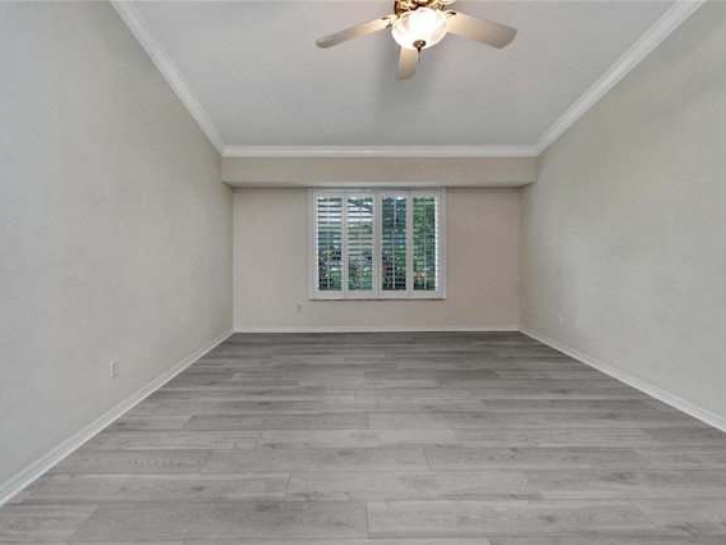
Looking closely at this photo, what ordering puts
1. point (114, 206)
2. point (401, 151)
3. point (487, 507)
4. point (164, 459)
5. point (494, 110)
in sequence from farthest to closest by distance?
point (401, 151) > point (494, 110) > point (114, 206) > point (164, 459) > point (487, 507)

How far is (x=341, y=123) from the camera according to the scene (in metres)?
3.58

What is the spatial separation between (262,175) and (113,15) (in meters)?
2.20

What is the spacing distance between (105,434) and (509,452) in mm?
2338

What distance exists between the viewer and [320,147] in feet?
13.6

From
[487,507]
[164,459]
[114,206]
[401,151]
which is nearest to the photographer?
[487,507]

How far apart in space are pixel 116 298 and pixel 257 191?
2921 millimetres

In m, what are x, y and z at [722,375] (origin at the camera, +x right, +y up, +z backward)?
(2.22, -0.64, -2.05)

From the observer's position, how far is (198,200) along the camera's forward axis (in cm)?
347

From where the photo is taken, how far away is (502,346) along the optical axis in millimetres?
3963

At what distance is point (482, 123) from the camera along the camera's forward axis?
366 cm

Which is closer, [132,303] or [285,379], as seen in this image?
[132,303]

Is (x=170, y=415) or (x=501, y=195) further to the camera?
(x=501, y=195)

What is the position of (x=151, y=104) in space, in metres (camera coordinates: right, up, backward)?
(-1.71, 1.35, -2.52)

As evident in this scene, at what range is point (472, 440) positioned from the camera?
6.10ft

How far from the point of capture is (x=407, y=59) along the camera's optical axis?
83.6 inches

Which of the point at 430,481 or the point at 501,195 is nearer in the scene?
the point at 430,481

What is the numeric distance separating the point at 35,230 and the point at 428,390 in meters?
2.63

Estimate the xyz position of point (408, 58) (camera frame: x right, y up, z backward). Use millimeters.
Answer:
(291, 1400, -2104)

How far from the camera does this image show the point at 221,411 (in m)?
2.19

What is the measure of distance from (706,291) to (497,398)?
1.51 meters

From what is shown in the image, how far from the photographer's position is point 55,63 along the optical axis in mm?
1646

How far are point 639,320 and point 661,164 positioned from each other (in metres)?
1.22
